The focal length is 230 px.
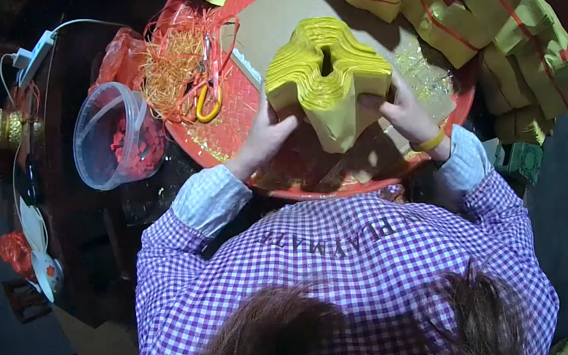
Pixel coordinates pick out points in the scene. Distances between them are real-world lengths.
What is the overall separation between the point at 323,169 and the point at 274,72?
0.207m

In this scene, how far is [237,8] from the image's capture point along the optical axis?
1.427 feet

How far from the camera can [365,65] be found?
0.239 metres

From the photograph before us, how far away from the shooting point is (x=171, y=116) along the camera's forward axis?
0.440 m

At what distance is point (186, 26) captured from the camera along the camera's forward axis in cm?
44.5

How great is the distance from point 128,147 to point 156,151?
13.1cm

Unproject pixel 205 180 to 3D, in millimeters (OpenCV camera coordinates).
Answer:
(-114, 5, 325)

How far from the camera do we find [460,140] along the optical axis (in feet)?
0.851

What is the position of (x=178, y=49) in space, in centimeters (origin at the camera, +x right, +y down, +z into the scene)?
(-23.9, -28.7, 43.1)

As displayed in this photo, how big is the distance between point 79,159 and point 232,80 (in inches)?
16.07

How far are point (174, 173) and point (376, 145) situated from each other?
42.2 centimetres

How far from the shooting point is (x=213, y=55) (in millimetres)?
440

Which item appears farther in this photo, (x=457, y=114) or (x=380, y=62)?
(x=457, y=114)

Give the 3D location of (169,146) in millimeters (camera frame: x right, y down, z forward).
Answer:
(-260, -68, 480)

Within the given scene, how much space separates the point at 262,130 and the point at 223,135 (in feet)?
0.586

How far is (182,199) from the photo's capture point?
1.072 feet

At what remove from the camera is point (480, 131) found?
0.367 m

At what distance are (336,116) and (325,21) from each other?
146 millimetres

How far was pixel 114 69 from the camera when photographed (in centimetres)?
38.4
